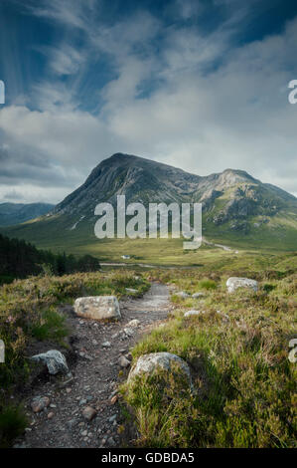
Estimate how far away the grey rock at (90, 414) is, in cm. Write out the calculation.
Edge pixels: (89, 406), (89, 421)
Physical size ≈ 28.7 cm
Apparent size = 421 - 406 = 15 px
Focal length ≈ 200 px
Depth = focal length · physical size / apparent size = 200 · 28.7 / 15 = 382.7 cm
